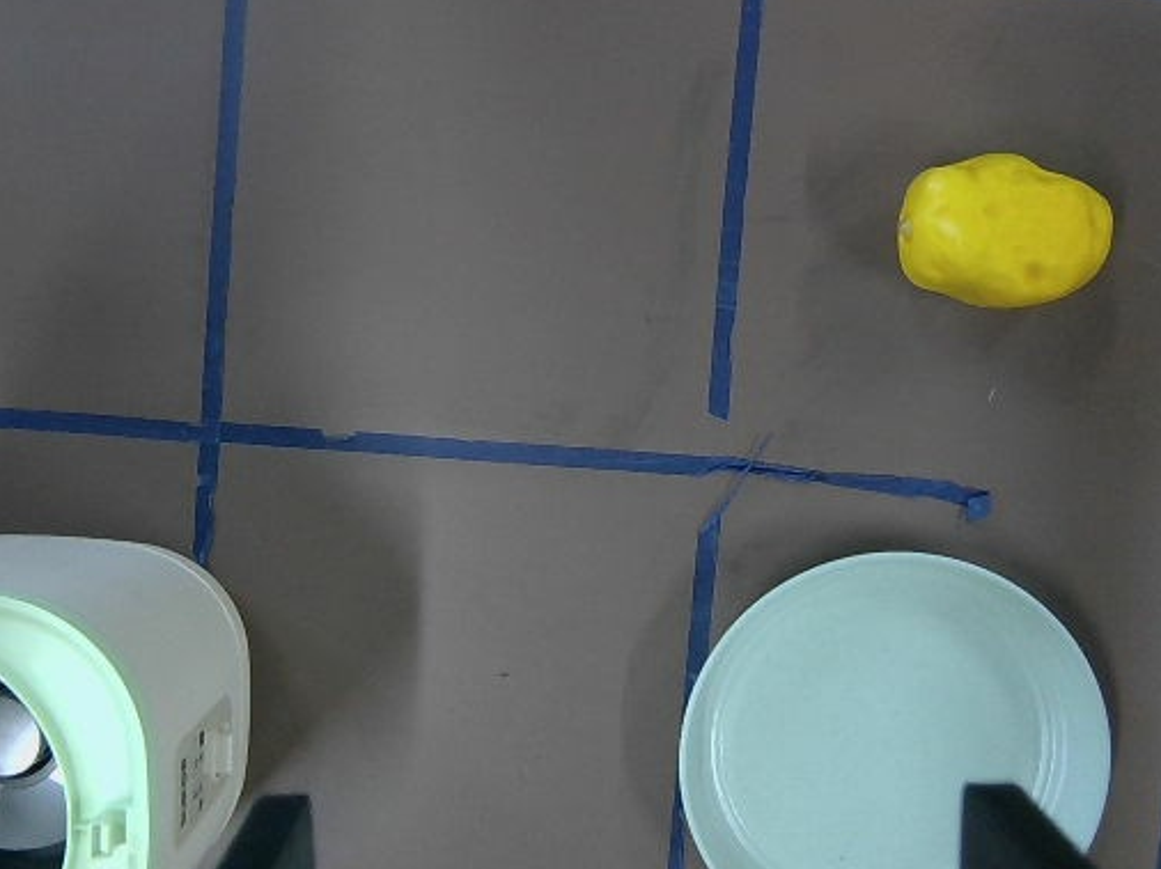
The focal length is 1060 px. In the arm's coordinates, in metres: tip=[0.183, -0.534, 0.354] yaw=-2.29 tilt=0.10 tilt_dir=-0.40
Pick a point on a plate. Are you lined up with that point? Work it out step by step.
Plate: at (891, 679)
Spot straight below the gripper: (601, 546)
Offset right in the image ~ 0.137 m
Offset up in the image ~ -0.066 m
Image right, in the arm's axes = (cos(yaw), sin(yaw)) = (cos(-2.29), sin(-2.29)) = (-0.659, -0.752)
Image up, in the arm's axes = (-sin(yaw), cos(yaw)) = (0.752, -0.659)
Move = offset right * image right + offset up * image up = 0.137 * (-0.659, -0.752) + (-0.066) * (0.752, -0.659) = (-0.140, -0.060) m
Target = tip + move = (0.183, -0.534) + (-0.140, -0.060) = (0.043, -0.594) m
Length of the move = sqrt((-0.140)**2 + (-0.060)**2) = 0.152 m
Lined up (within 0.02 m)? 0.152 >= 0.02, so no
